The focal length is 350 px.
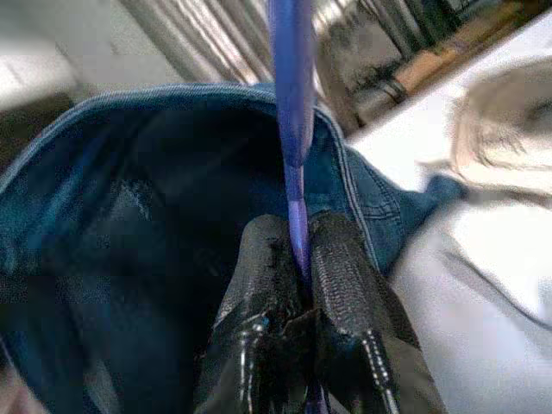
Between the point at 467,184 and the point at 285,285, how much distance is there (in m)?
0.321

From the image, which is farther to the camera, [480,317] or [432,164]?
[432,164]

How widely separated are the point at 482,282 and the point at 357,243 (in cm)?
22.1

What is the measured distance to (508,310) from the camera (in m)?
0.220

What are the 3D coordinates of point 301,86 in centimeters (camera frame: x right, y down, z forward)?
(0.5, -2.1, 6.4)

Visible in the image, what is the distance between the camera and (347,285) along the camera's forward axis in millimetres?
62

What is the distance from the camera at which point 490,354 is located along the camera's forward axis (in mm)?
216

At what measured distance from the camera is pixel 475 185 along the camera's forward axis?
0.321 metres

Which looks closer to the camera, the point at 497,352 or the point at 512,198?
the point at 497,352

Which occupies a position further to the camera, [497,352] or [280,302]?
[497,352]

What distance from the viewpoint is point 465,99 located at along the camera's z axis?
0.322 meters

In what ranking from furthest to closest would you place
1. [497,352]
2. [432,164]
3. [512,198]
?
1. [432,164]
2. [512,198]
3. [497,352]

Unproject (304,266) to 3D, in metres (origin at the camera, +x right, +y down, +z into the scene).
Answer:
(0.006, 0.014, 0.074)

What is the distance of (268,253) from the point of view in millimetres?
71

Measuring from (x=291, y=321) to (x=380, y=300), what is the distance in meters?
0.016

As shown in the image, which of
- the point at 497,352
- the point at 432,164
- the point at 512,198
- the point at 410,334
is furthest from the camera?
the point at 432,164

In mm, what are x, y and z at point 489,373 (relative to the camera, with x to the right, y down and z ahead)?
(130, 105, 209)

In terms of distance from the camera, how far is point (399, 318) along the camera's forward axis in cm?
6.1

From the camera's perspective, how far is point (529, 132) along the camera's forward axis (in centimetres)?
33.4

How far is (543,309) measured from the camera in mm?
199

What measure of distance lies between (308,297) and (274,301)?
0.013 m

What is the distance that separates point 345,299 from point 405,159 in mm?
483

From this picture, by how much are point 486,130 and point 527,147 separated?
0.043m
